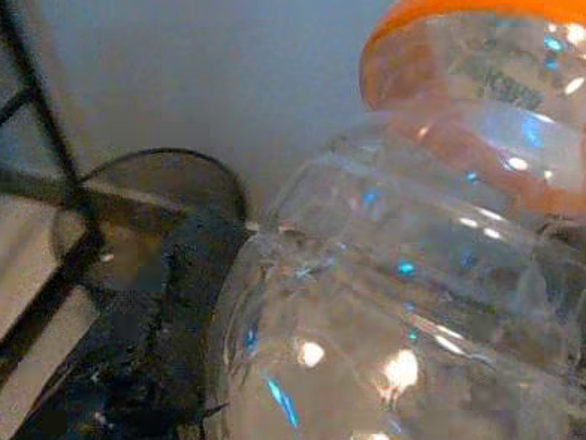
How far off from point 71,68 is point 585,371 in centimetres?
94.8

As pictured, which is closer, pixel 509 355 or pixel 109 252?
pixel 509 355

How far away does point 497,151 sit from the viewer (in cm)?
6.9

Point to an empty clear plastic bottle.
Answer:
(473,285)

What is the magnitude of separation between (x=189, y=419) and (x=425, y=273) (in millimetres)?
31

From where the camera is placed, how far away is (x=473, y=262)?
6.6 cm

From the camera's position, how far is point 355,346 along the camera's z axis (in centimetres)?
6.7

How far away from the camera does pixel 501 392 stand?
6.4cm

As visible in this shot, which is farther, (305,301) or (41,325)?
(41,325)

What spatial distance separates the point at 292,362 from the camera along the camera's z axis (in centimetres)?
6.8

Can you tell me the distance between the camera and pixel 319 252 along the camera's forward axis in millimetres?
71

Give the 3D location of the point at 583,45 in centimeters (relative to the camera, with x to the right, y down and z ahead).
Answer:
(3.6, -2.2, 7.1)

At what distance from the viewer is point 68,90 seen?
0.95 meters

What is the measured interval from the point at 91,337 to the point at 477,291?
4.3 centimetres

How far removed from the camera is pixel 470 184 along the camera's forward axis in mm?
69

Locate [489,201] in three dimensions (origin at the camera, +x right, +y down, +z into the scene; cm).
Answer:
(2.3, -0.2, 6.8)
